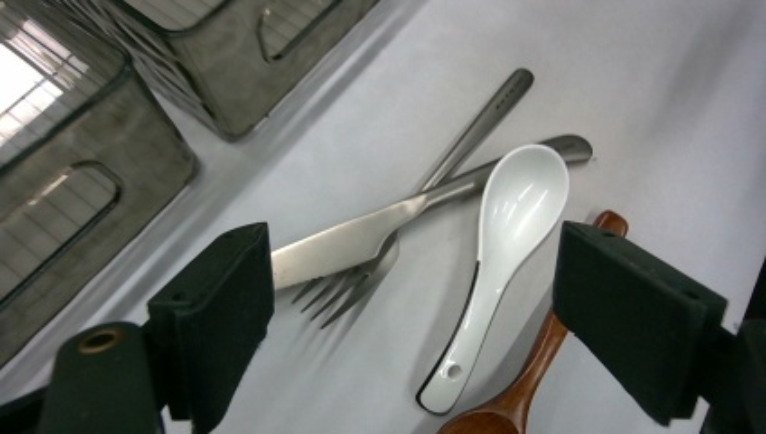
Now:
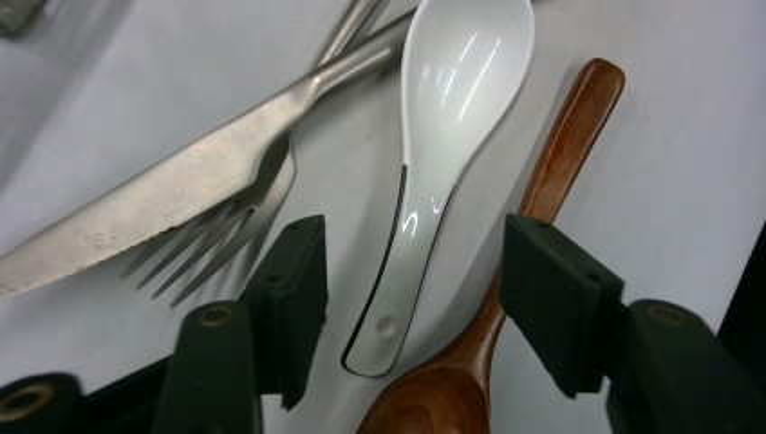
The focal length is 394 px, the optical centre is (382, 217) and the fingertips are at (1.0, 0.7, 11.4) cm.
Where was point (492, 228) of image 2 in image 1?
[531, 316]
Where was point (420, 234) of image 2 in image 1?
[484, 309]
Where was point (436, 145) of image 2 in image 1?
[499, 251]
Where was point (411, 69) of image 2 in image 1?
[488, 198]
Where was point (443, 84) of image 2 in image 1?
[507, 212]
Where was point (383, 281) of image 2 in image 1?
[457, 339]
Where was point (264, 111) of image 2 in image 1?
[388, 210]
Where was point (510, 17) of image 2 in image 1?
[554, 176]
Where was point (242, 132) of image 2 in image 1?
[374, 221]
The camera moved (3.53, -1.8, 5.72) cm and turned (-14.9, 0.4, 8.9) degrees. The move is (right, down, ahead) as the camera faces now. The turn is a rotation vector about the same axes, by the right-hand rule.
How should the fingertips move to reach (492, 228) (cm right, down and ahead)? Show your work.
Match in image 1: (531, 316)
Lens distortion: small
Corrected for the turn = (531, 316) rotated by (14.9, -0.4, -8.9) degrees = (530, 189)
Shift in y = 189 - 228 = -39 px
Pixels from centre = 189 - 217 = -28 px
Depth = (focal length * move down - pixels from centre * move ahead) / shift = (394 * (-1.8) - (-28) * 5.72) / (-39) = (-709.2 - (-160.16)) / (-39) = -549.04 / (-39) = 14.1 cm
Right of the camera = (x - centre x) * depth / focal length = (492 - 382) * 14.1 / 394 = 3.9 cm
Down from the camera = (y - centre y) * depth / focal length = (228 - 217) * 14.1 / 394 = 0.4 cm
From the fingertips = (right, down, depth) - fingertips = (3.9, 0.4, 14.1) - (1.0, 0.7, 11.4) = (2.9, -0.3, 2.7) cm
Between the fingers? no
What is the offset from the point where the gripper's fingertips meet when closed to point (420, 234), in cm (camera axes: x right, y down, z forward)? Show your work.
Match in image 1: (484, 309)
Lens distortion: small
Corrected for the turn = (484, 309) rotated by (14.9, -0.4, -8.9) degrees = (484, 189)
Shift in x = 484 - 420 = 64 px
Pixels from centre = 484 - 382 = 102 px
Depth = (focal length * move right - pixels from centre * move ahead) / shift = (394 * 3.53 - 102 * 5.72) / 64 = (1390.82 - 583.44) / 64 = 807.38 / 64 = 12.6 cm
Right of the camera = (x - centre x) * depth / focal length = (420 - 382) * 12.6 / 394 = 1.2 cm
Down from the camera = (y - centre y) * depth / focal length = (234 - 217) * 12.6 / 394 = 0.5 cm
From the fingertips = (right, down, depth) - fingertips = (1.2, 0.5, 12.6) - (1.0, 0.7, 11.4) = (0.2, -0.2, 1.2) cm
Between the fingers? maybe
